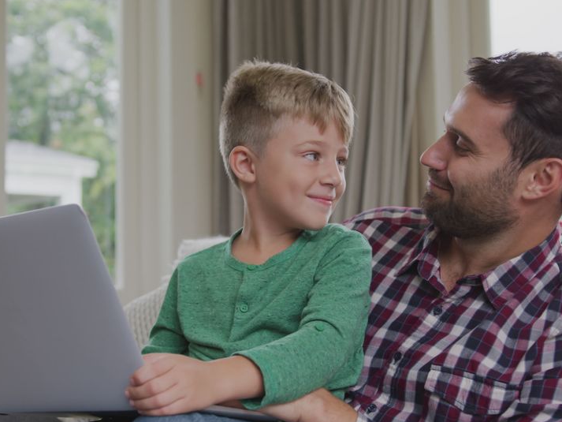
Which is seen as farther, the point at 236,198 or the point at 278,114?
the point at 236,198

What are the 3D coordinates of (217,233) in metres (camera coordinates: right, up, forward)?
(-0.27, -0.10, 3.45)

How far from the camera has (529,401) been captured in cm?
108

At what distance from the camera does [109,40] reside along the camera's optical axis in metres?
3.45

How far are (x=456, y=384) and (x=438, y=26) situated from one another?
2077mm

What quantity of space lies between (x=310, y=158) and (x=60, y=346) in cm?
49

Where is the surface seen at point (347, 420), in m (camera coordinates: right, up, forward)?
(0.10, -0.30, 1.15)

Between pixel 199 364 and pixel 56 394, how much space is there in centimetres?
19

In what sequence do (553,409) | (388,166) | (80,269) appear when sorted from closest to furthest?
(80,269), (553,409), (388,166)

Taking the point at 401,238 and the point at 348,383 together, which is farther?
the point at 401,238

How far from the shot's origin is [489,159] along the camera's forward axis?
1.32m

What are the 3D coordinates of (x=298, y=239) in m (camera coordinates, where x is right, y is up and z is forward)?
(0.03, -0.04, 1.25)

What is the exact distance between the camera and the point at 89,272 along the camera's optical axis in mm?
888

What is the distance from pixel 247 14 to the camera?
137 inches

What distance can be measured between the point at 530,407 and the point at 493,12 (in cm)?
223

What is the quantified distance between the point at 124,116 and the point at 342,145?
2.32 m

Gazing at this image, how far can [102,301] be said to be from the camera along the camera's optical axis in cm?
90

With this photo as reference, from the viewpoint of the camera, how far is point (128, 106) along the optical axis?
3442 millimetres

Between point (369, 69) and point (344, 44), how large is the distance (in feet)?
0.68

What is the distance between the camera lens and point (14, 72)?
3119 millimetres

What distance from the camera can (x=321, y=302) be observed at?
109 cm

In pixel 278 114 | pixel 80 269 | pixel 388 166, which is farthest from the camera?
pixel 388 166

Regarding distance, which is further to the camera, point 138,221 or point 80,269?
point 138,221
